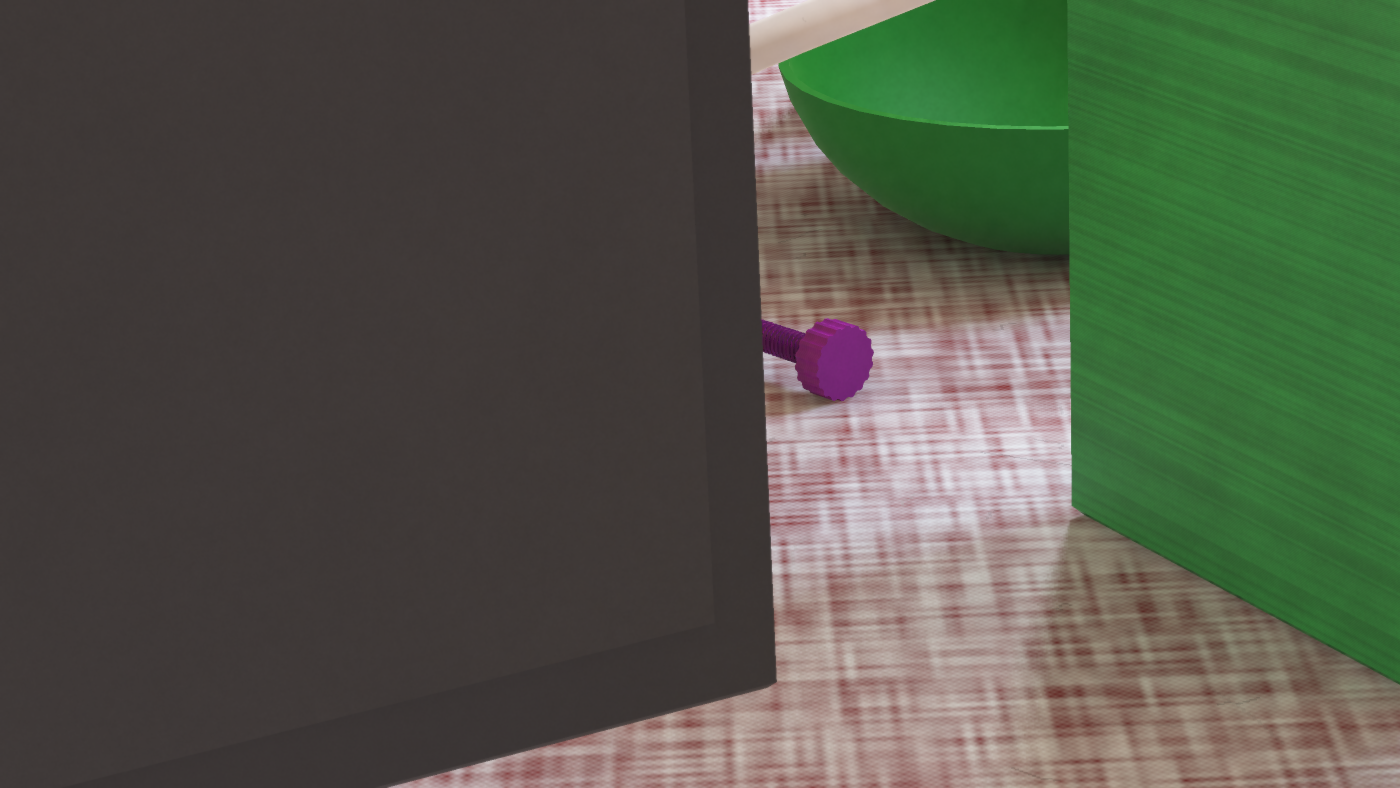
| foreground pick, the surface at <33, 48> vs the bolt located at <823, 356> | the surface at <33, 48> |
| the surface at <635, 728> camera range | 67.8 centimetres |
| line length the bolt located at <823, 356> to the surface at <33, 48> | 46.5 centimetres |
